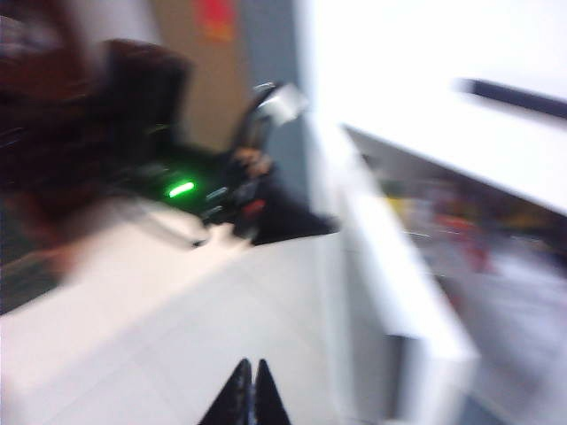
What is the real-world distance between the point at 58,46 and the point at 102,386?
1.437 m

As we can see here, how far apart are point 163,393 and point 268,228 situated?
3.690ft

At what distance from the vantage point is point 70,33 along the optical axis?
1.790 meters

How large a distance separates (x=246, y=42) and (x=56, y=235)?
4.481 ft

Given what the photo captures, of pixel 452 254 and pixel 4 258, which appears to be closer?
pixel 452 254

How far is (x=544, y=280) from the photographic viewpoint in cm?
77.8

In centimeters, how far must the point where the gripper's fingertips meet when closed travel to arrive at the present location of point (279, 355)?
127.5

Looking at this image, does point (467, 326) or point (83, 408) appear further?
point (83, 408)

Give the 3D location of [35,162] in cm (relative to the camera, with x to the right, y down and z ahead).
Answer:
(-17.2, -3.3, 27.6)

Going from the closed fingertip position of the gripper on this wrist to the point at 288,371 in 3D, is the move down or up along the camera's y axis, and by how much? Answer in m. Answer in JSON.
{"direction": "down", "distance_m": 0.460}

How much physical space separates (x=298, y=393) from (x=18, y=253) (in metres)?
1.140

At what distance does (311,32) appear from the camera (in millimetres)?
491

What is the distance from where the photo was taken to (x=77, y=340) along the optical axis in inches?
56.74

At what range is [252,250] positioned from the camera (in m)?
1.661

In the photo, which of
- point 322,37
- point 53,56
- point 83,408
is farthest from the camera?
point 53,56

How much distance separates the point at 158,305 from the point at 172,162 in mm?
1341

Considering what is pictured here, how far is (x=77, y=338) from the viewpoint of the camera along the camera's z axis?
1.449 m

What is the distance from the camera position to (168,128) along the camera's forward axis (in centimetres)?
31.5

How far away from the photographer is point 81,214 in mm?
2054

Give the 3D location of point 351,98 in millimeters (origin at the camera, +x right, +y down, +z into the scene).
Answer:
(77, -138, 494)

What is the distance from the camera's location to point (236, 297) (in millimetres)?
1511

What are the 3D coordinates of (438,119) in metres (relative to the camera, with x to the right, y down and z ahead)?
(0.153, -0.093, 0.411)

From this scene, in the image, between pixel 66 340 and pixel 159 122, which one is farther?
pixel 66 340

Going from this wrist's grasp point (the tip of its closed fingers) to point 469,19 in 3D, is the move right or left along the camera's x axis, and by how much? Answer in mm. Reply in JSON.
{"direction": "right", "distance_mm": 160}

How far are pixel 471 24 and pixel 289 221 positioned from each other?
225mm

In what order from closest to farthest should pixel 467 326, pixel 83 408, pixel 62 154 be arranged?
pixel 62 154 → pixel 467 326 → pixel 83 408

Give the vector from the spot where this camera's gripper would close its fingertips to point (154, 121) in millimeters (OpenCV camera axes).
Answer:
(-89, -102, 199)
